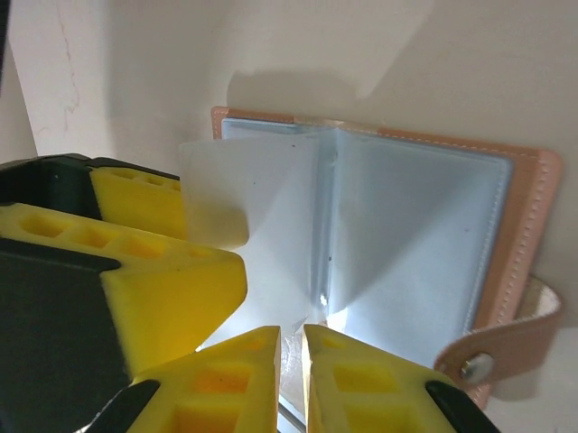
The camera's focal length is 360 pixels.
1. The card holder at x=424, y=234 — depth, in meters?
0.126 m
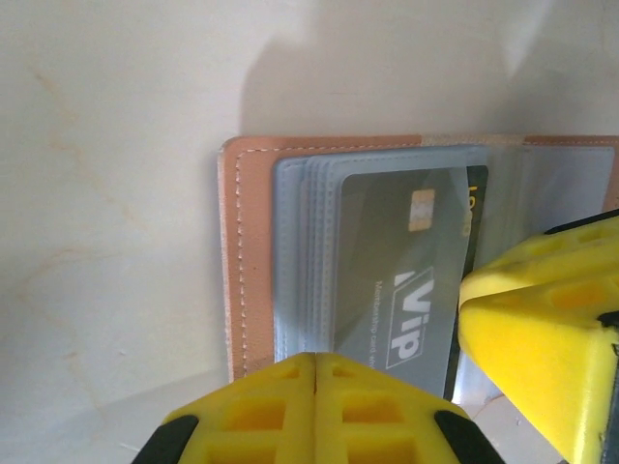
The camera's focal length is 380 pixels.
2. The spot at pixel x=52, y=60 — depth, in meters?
0.066 m
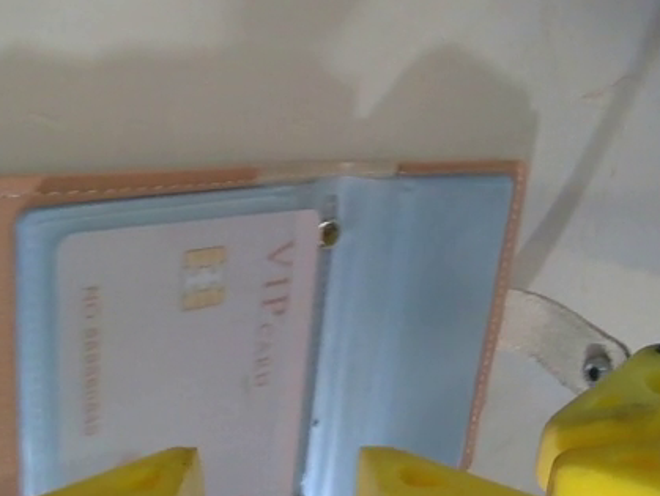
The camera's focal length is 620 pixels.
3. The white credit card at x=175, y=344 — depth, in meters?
0.110 m
